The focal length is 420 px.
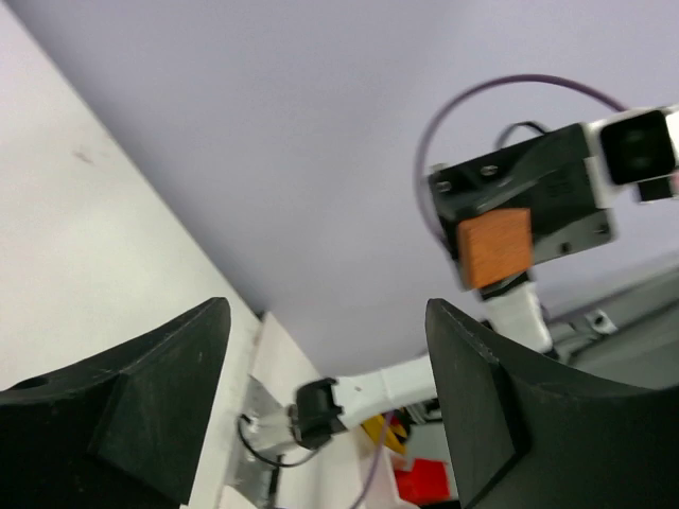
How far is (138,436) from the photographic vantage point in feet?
0.290

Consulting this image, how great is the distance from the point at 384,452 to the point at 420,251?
533mm

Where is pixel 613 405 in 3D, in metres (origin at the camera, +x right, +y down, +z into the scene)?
(0.028, 0.015, 0.043)

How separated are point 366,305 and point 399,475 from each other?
50.9 cm

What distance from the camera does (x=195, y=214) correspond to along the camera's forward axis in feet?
2.616

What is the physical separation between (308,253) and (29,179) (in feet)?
1.550

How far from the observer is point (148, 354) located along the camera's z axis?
0.093 metres

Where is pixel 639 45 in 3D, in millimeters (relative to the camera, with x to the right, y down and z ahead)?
(455, -330, 635)

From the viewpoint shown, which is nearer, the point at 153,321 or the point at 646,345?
the point at 153,321

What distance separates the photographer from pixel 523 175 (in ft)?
0.899

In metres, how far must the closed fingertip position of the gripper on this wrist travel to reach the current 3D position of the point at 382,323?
0.818

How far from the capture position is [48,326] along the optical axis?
44.4cm

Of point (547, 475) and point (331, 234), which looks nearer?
point (547, 475)

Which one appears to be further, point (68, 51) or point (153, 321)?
point (68, 51)

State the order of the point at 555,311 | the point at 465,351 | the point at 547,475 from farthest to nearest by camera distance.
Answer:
1. the point at 555,311
2. the point at 465,351
3. the point at 547,475

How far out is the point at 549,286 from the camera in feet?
2.888

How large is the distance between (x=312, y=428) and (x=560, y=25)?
0.714m

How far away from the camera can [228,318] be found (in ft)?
0.499

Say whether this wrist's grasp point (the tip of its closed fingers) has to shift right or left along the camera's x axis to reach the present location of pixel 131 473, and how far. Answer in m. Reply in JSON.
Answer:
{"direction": "left", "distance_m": 0.037}

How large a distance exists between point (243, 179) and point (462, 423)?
717 millimetres

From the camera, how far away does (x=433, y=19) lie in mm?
616

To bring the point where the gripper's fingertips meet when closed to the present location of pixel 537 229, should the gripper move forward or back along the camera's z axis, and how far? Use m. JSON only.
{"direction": "forward", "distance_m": 0.142}

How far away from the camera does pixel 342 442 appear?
37.74 inches

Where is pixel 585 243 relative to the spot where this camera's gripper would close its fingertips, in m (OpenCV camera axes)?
(0.177, -0.035, 0.143)

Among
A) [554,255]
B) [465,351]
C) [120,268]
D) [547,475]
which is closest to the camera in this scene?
[547,475]

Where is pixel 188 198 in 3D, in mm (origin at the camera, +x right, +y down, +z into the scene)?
(-298, -111, 779)

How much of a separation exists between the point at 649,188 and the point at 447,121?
1.473ft
